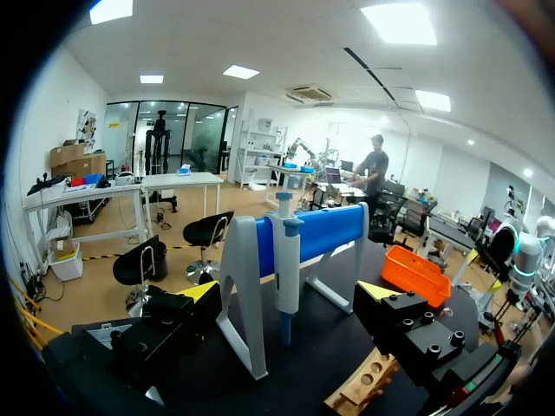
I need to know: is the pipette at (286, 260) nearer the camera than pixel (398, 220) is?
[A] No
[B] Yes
B

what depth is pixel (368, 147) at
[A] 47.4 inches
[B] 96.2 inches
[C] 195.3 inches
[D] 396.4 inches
C

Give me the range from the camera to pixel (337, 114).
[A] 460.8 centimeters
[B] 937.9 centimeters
A

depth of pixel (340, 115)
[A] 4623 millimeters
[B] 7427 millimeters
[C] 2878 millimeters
A

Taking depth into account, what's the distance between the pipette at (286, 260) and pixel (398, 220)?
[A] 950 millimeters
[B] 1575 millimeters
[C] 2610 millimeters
C

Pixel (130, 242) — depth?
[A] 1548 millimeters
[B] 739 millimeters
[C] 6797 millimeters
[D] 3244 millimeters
A

